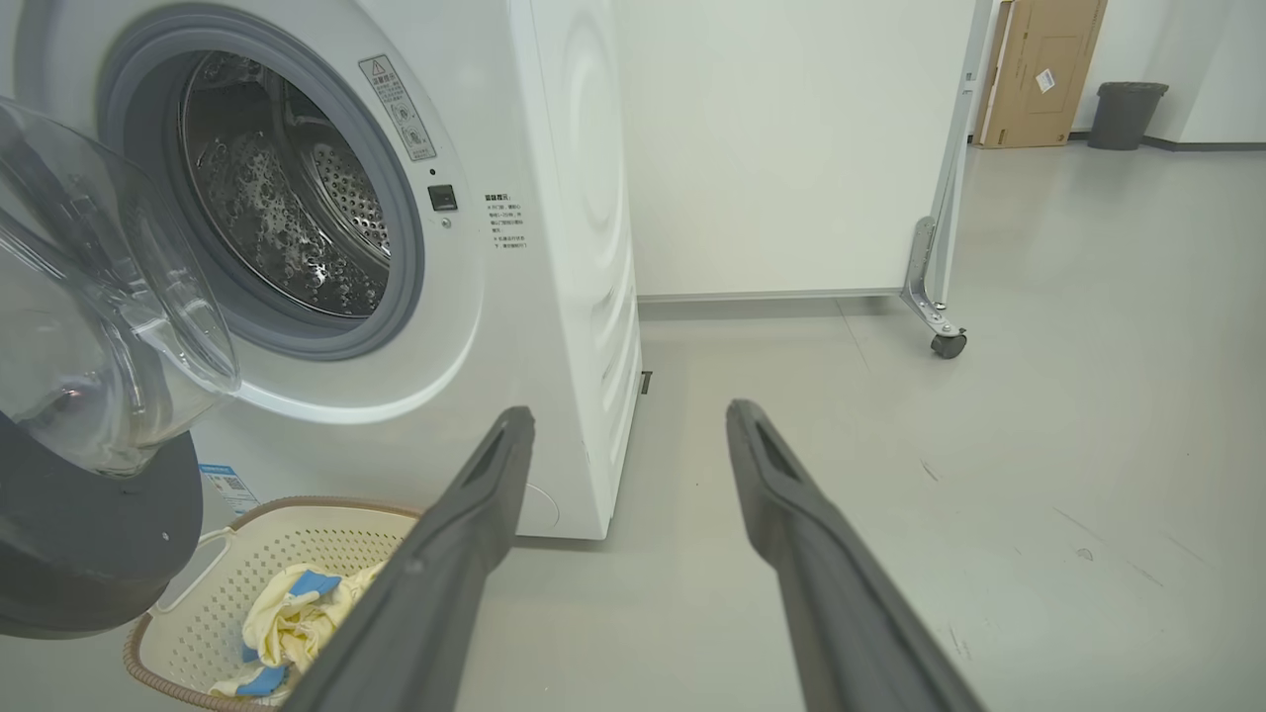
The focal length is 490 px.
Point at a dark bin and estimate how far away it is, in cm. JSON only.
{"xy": [1129, 115], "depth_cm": 226.0}
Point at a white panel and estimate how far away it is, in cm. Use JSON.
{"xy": [792, 148], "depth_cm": 93.5}
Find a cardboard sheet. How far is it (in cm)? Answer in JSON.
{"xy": [1039, 68], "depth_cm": 226.8}
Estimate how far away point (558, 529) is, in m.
0.621
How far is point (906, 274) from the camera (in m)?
1.047
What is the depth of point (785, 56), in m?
0.856
